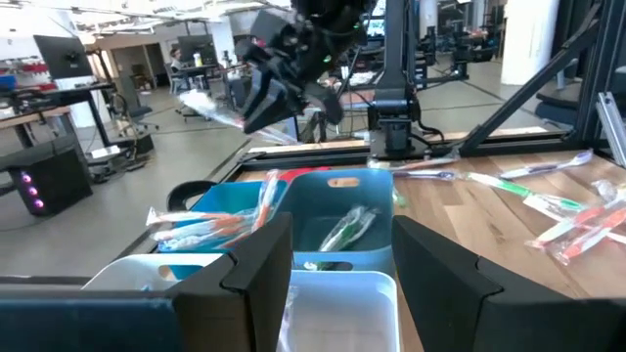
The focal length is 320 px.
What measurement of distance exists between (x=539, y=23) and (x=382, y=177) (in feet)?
17.831

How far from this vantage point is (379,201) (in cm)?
48.0

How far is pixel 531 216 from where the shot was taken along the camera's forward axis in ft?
1.431

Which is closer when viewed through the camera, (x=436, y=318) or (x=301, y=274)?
(x=436, y=318)

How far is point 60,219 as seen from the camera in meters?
2.740

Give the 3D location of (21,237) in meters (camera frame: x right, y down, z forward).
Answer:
(-2.354, 0.470, 2.510)

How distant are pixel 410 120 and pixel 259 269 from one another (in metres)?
0.641

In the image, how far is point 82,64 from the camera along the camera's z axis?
3.536 meters

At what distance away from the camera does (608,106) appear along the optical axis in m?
0.575

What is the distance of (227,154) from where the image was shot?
3.945 metres

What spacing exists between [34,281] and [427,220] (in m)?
2.474

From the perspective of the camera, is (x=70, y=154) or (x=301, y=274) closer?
(x=301, y=274)

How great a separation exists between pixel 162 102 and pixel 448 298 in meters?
6.027

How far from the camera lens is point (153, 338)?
36 millimetres

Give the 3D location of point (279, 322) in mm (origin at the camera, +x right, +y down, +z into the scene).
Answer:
(-10, 39, 85)

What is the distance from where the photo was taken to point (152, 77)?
514.6 cm

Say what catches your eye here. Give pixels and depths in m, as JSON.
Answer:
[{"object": "green toothbrush", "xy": [344, 232], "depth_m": 0.422}, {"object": "white bin", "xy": [336, 303], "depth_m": 0.299}]

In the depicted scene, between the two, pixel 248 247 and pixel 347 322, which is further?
pixel 347 322
